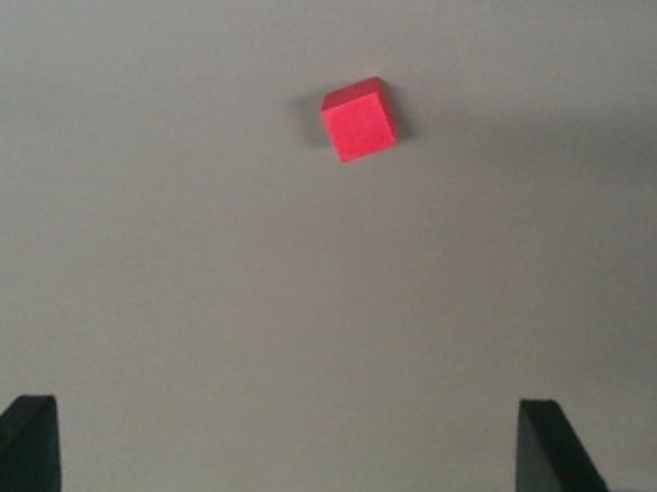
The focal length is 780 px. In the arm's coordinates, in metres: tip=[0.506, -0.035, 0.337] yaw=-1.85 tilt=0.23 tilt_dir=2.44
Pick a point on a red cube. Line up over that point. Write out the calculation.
Red cube: pixel (356, 115)
Where the gripper would land: (367, 112)
Gap right in the picture ≈ -0.007 m
Gap up in the picture ≈ -0.002 m
Picture right, in the arm's axes = (cos(yaw), sin(yaw)) = (cos(-1.85), sin(-1.85)) = (-0.276, -0.961)
Picture up, in the arm's axes = (-sin(yaw), cos(yaw)) = (0.961, -0.276)
Move = gap right × picture right + gap up × picture up = -0.007 × (-0.276, -0.961) + (-0.002) × (0.961, -0.276) = (0.000, 0.007) m
Target = tip + move = (0.506, -0.035) + (0.000, 0.007) = (0.506, -0.028) m
Distance to move = √(0.000² + 0.007²) = 0.007 m
Lined up before moving (within 0.02 m)? 0.007 < 0.02, so yes
